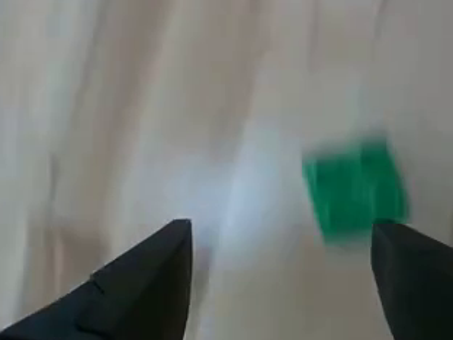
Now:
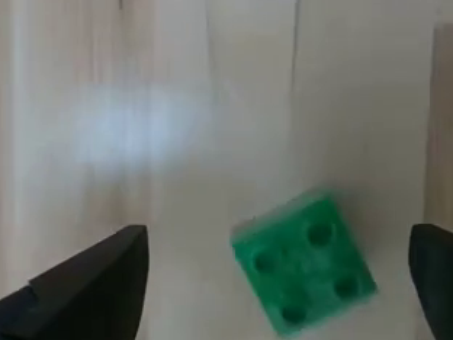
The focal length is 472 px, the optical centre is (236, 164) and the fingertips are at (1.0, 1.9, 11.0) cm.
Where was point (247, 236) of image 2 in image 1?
[315, 160]
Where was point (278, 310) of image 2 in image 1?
[327, 213]
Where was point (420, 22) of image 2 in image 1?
out of view
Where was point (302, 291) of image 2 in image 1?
[348, 199]
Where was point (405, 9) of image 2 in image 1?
out of view
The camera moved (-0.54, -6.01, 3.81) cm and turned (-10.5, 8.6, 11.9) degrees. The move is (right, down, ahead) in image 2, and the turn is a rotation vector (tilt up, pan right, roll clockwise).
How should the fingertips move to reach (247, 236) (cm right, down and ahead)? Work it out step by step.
Same point in image 1: (315, 160)
Lens distortion: small
Without the rotation = (315, 160) rotated by (10.5, -8.6, -11.9) degrees = (233, 64)
Shift in y = 64 − 236 = -172 px
Pixels from centre = 64 − 164 = -100 px
Depth = (focal length × move down − pixels from centre × move ahead) / shift = (472 × (-6.01) − (-100) × 3.81) / (-172) = (-2836.72 − (-381)) / (-172) = -2455.72 / (-172) = 14.3 cm
Right of the camera = (x − centre x) × depth / focal length = (247 − 236) × 14.3 / 472 = 0.3 cm
Down from the camera = (y − centre y) × depth / focal length = (236 − 164) × 14.3 / 472 = 2.2 cm
From the fingertips = (right, down, depth) − fingertips = (0.3, 2.2, 14.3) − (1.0, 1.9, 11.0) = (-0.7, 0.3, 3.3) cm
Is that point where the fingertips would close? no
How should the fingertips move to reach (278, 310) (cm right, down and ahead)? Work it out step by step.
Same point in image 1: (327, 213)
Lens distortion: small
Without the rotation = (327, 213) rotated by (10.5, -8.6, -11.9) degrees = (254, 114)
Shift in y = 114 − 310 = -196 px
Pixels from centre = 114 − 164 = -50 px
Depth = (focal length × move down − pixels from centre × move ahead) / shift = (472 × (-6.01) − (-50) × 3.81) / (-196) = (-2836.72 − (-190.5)) / (-196) = -2646.22 / (-196) = 13.5 cm
Right of the camera = (x − centre x) × depth / focal length = (278 − 236) × 13.5 / 472 = 1.2 cm
Down from the camera = (y − centre y) × depth / focal length = (310 − 164) × 13.5 / 472 = 4.2 cm
From the fingertips = (right, down, depth) − fingertips = (1.2, 4.2, 13.5) − (1.0, 1.9, 11.0) = (0.2, 2.3, 2.5) cm
Is that point where the fingertips would close? no
